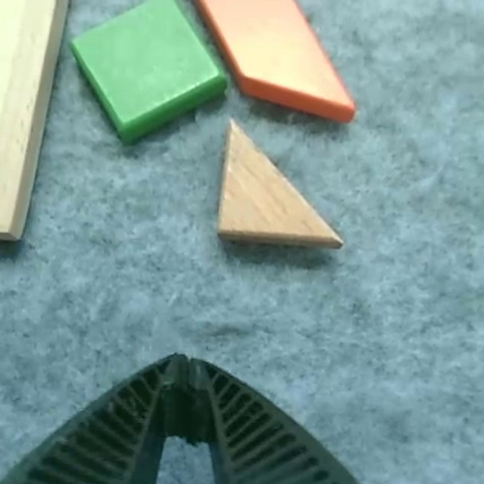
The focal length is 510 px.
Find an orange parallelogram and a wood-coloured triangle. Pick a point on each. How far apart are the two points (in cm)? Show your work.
Orange parallelogram: pixel (275, 55), depth ≈ 15.4 cm
Wood-coloured triangle: pixel (264, 199), depth ≈ 14.4 cm
Offset in the image plane ≈ 4.5 cm
Depth offset = 15.4 - 14.4 = 1.0 cm
Distance = √(offset in the image plane² + depth offset²) = √(4.5² + 1.0²) = 4.6 cm
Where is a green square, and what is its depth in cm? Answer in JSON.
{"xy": [148, 67], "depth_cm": 15.3}
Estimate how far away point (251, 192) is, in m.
0.145
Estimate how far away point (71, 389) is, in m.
0.143
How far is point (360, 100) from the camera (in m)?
0.161
